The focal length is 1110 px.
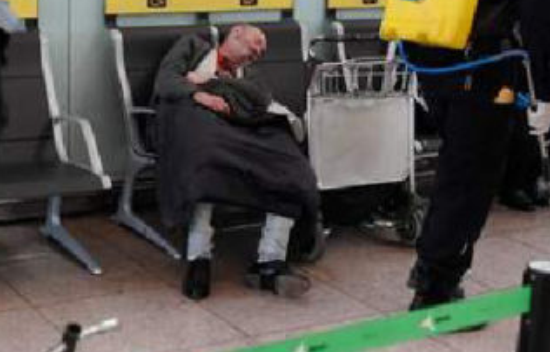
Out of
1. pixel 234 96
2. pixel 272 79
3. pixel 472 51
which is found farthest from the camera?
pixel 272 79

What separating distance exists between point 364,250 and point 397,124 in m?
0.58

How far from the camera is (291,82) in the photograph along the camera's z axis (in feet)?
17.5

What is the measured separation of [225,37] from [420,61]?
133cm

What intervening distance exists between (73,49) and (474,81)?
2035mm

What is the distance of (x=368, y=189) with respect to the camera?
4.90 metres

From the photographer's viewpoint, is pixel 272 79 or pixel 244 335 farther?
pixel 272 79

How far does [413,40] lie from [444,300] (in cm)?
90

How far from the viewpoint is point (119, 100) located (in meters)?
5.09

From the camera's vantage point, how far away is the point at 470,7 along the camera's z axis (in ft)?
11.6

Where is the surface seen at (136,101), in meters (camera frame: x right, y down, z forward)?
(-0.61, -0.33, 4.90)

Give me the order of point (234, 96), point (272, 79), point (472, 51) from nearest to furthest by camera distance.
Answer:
point (472, 51), point (234, 96), point (272, 79)

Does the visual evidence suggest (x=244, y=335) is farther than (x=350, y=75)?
No

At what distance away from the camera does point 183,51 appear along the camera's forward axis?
15.2 feet

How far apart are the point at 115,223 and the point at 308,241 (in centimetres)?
104

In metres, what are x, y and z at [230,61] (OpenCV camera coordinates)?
(-0.19, -0.48, 4.66)

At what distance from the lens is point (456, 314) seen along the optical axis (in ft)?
5.98

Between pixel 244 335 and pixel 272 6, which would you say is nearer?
pixel 244 335

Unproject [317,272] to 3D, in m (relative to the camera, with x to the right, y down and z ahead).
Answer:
(0.17, 0.40, 4.57)

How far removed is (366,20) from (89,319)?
2.57 meters

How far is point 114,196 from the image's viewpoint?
17.3ft

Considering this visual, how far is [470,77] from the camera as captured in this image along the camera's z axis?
143 inches

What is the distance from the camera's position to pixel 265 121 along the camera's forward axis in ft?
14.4
